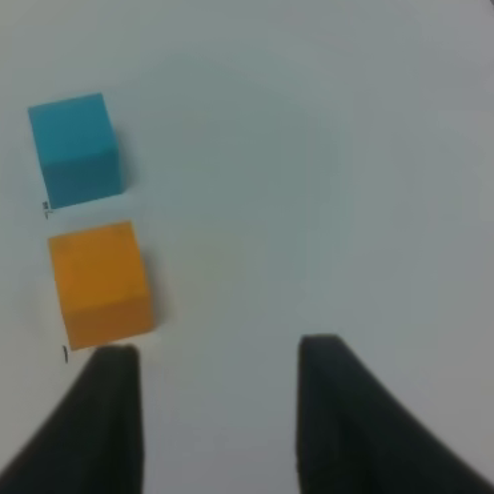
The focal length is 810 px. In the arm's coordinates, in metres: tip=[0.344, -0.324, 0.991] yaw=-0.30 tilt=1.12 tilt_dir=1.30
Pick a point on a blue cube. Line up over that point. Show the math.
Blue cube: at (75, 149)
Spot straight below the gripper: below the picture
Error right in the picture ≈ -0.061 m
Error up in the picture ≈ 0.228 m
Picture right, in the arm's axes = (cos(yaw), sin(yaw)) = (cos(-0.30), sin(-0.30)) = (0.955, -0.296)
Picture up, in the arm's axes = (-sin(yaw), cos(yaw)) = (0.296, 0.955)
Move = error right · picture right + error up · picture up = -0.061 · (0.955, -0.296) + 0.228 · (0.296, 0.955) = (0.009, 0.236) m
New position = tip + move = (0.344, -0.324) + (0.009, 0.236) = (0.353, -0.088) m
Length of the move = √(0.009² + 0.236²) = 0.236 m
Lined up already (within 0.02 m)? 0.236 ≥ 0.02, so no
